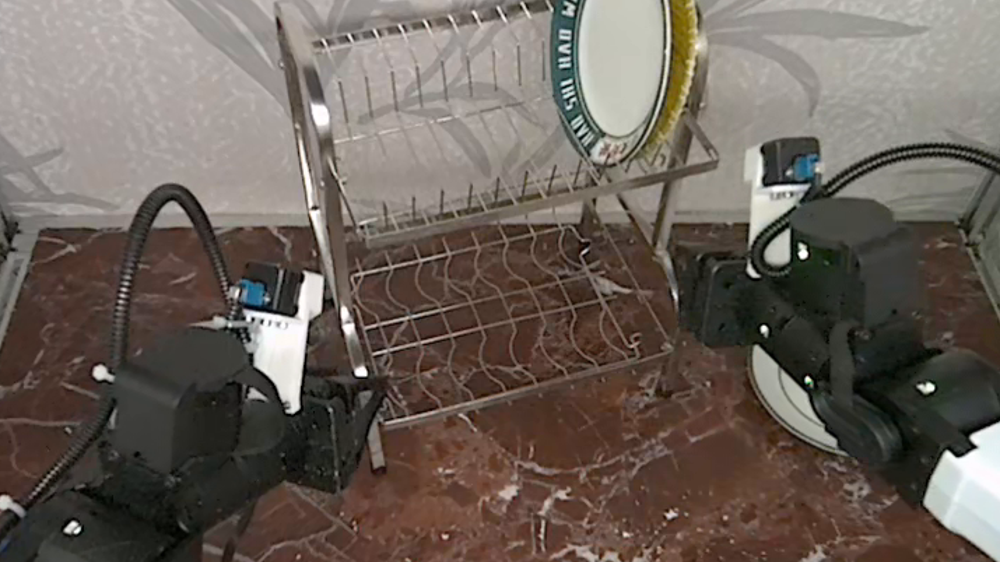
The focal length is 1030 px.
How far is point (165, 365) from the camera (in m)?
0.548
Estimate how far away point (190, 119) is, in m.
1.173
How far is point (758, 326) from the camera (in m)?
0.685
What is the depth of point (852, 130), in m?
1.201
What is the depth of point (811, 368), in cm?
62.3
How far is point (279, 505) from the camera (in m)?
1.003
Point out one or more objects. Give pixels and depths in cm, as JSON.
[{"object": "yellow woven pattern plate", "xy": [690, 65], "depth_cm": 80.8}]
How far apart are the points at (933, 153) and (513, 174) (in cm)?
64.4
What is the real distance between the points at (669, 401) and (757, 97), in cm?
36.5
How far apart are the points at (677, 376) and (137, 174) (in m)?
0.672
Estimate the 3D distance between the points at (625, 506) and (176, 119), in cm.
65.3
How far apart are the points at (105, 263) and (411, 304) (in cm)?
38.0
